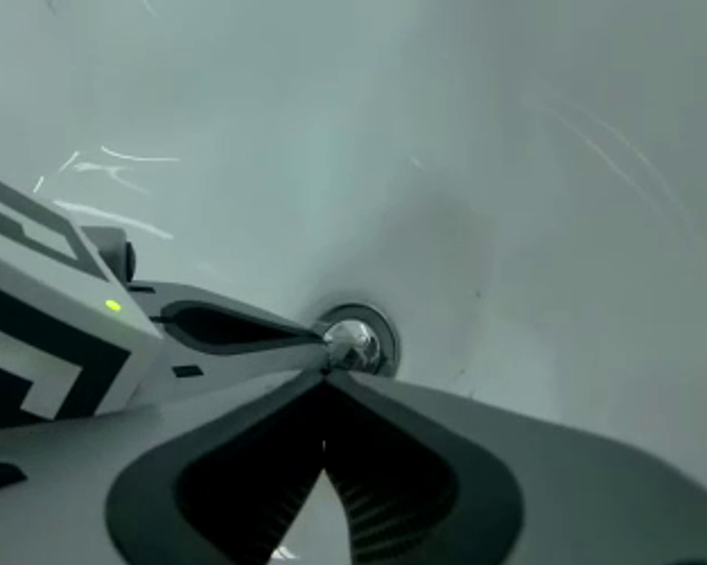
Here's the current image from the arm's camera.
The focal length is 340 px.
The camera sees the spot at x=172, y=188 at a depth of 29.0 centimetres.
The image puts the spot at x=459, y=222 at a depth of 19.8 centimetres.
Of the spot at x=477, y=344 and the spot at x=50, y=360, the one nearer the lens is the spot at x=50, y=360.
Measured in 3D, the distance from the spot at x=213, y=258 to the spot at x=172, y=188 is 8.2 centimetres.
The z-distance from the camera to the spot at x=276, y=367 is 15.7 centimetres.
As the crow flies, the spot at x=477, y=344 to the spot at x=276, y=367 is 11.5 centimetres.
